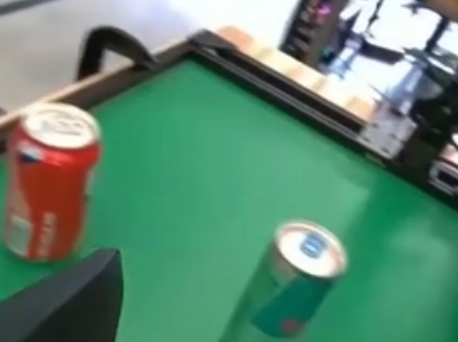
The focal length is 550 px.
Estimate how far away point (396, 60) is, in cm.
311.5
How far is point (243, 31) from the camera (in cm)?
96.1
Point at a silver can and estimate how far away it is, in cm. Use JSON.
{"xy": [282, 298], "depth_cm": 37.2}
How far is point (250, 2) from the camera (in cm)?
335.5
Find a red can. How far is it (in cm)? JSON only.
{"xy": [51, 182], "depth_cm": 38.8}
